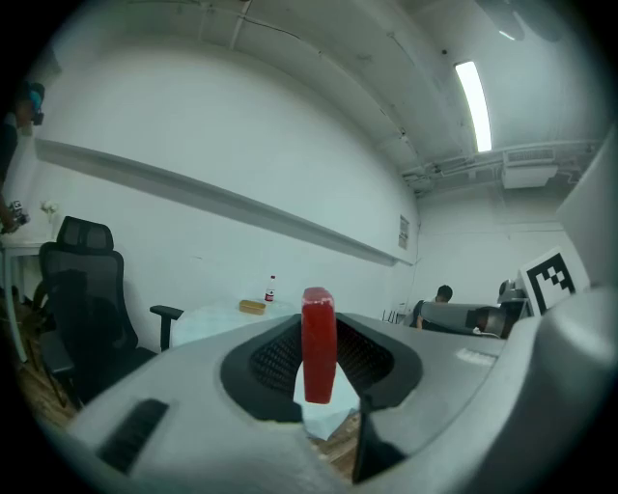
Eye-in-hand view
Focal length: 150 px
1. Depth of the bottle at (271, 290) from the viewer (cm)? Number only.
104.0
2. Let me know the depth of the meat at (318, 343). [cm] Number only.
7.6
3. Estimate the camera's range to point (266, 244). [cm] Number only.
118.3
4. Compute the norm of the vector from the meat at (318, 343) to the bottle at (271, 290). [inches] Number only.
41.2
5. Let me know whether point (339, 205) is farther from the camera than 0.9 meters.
Yes.
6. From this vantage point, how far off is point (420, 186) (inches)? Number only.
94.9
